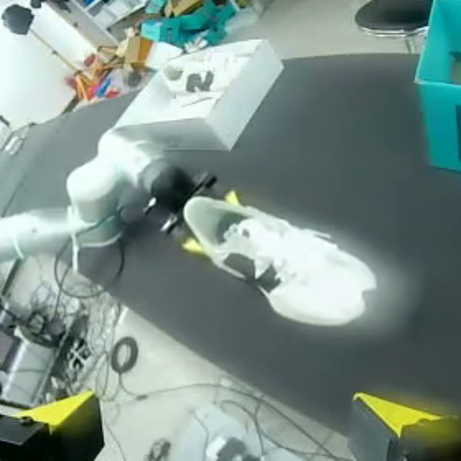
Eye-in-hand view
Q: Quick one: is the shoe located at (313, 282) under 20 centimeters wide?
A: yes
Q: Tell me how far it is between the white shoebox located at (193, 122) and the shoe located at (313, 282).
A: 44.8 centimeters
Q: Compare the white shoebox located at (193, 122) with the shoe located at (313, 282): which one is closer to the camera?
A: the shoe
